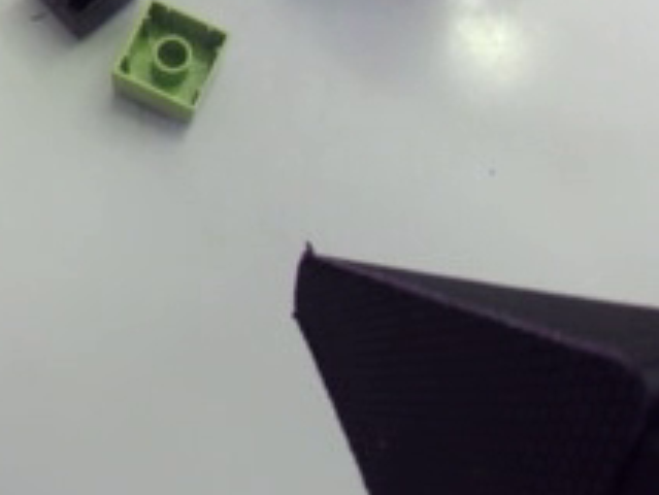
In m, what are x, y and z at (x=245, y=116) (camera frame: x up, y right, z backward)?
(0.048, -0.030, -0.253)

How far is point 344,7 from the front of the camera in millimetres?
269

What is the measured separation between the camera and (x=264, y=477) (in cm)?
24.5

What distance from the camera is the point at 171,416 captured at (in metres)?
0.237

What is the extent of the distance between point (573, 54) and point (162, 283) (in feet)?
0.667

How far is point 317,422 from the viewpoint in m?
0.252

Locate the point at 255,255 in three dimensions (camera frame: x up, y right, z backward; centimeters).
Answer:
(-0.3, -2.6, -25.0)

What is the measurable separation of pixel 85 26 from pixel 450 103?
0.478ft

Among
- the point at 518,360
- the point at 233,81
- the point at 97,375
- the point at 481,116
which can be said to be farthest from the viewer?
the point at 481,116

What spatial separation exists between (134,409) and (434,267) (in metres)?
0.120

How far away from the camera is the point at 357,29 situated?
10.61 inches

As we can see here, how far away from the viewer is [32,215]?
0.750 ft

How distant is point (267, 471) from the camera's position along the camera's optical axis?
0.806ft

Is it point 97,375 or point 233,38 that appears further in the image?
point 233,38

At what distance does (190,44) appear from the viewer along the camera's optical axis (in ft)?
0.750

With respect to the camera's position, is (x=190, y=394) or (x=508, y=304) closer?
(x=508, y=304)

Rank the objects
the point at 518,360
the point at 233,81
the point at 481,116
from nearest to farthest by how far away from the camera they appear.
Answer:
the point at 518,360
the point at 233,81
the point at 481,116

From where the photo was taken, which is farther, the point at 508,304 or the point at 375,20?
the point at 375,20

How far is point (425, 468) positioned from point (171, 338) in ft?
0.546

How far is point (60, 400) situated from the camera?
0.745ft

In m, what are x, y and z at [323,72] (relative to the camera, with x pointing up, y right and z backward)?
(0.065, -0.001, -0.263)

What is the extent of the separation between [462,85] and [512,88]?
0.024m

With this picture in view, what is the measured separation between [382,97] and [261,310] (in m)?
0.092
